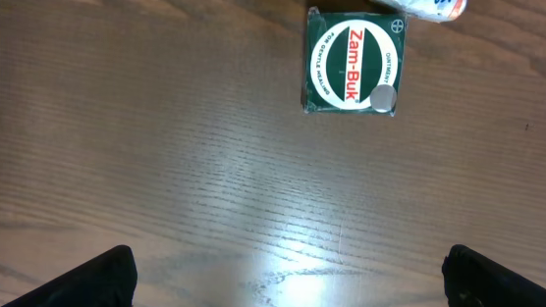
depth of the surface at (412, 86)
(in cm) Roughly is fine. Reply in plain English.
Measured from the camera, the surface at (412, 86) is 22 cm away.
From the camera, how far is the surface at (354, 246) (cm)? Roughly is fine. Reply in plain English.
The depth of the surface at (354, 246) is 26 cm.
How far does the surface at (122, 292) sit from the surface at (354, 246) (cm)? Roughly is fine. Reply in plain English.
As the crow flies, the surface at (354, 246) to the surface at (122, 292) is 21 cm.
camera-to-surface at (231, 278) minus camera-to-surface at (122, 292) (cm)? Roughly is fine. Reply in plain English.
The range offset of the surface at (231, 278) beyond the surface at (122, 292) is 19 cm.
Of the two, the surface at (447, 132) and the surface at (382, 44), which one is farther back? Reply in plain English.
Of the surface at (447, 132) and the surface at (382, 44), the camera is farther from the surface at (447, 132).
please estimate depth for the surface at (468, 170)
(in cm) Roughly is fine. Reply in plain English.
Seen from the camera, the surface at (468, 170) lies at a depth of 24 cm.
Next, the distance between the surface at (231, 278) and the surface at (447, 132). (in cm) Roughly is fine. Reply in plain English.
The vector from the surface at (231, 278) to the surface at (447, 132) has a length of 21 cm.
